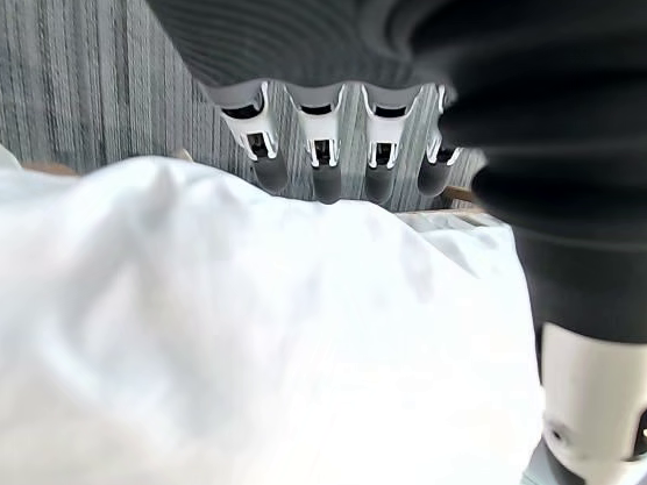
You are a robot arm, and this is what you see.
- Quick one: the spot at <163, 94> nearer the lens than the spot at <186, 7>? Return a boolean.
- False
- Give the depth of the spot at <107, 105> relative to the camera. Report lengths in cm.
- ~57.6 centimetres
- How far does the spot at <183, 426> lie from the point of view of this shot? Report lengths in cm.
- ~15.7 centimetres
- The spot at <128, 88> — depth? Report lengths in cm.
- ~58.7 centimetres
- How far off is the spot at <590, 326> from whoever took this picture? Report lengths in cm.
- ~5.9 centimetres
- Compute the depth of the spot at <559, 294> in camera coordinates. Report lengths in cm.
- ~6.1 centimetres
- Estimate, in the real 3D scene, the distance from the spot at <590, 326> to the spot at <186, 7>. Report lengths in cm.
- ~9.1 centimetres
